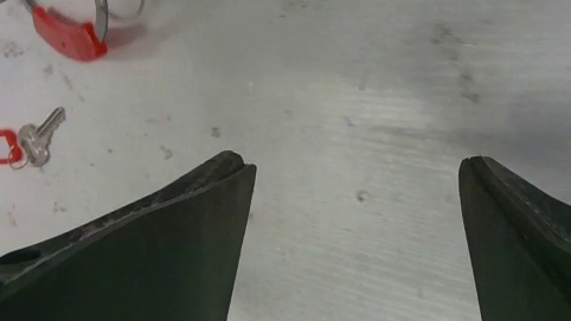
Which direction, left or right, would you tug the bare silver key seen at (x=33, y=134) to get it farther from the middle of the image?
A) left
B) right
Answer:
A) left
Suppose a haze effect is added that grows stronger toward the bottom of the picture; which of the red-tagged key seen at (x=69, y=36) or the bare silver key seen at (x=33, y=134) looks hazier?
A) the bare silver key
B) the red-tagged key
Answer:
A) the bare silver key
For someone facing the lens head-on, which arm, left or right, could reach the bare silver key seen at (x=33, y=134) without crossing their body?
A) right
B) left
Answer:
A) right
The red-tagged key seen at (x=69, y=36) would vanish from the frame earliest under a pan in which direction, right or left?
A) right
B) left
Answer:
A) right
Which way should a virtual pan shift the view, left or right, so that the red-tagged key seen at (x=69, y=36) drifts toward the centre?
A) right
B) left
Answer:
B) left
